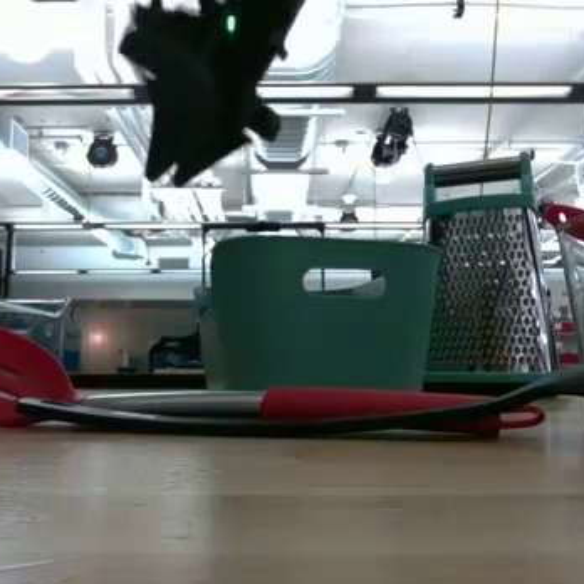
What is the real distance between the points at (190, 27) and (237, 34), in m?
0.040
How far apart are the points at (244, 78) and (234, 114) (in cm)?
5.6
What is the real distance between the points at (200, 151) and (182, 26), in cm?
10.1
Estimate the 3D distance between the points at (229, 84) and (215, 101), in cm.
3.6
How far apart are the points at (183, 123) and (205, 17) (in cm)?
8.2
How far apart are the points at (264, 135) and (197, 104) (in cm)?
12.4
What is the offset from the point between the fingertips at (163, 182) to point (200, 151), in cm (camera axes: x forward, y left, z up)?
1.0, -3.1, 2.9
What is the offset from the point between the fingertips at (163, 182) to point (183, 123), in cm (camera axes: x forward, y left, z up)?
-5.2, -2.6, 3.4
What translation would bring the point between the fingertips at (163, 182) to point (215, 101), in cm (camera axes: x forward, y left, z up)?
-2.3, -4.7, 6.1
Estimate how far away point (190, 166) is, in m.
0.487
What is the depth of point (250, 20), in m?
0.406
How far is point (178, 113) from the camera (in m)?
0.426
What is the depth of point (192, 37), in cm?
42.1
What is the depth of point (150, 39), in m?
0.363
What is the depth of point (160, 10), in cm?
41.4
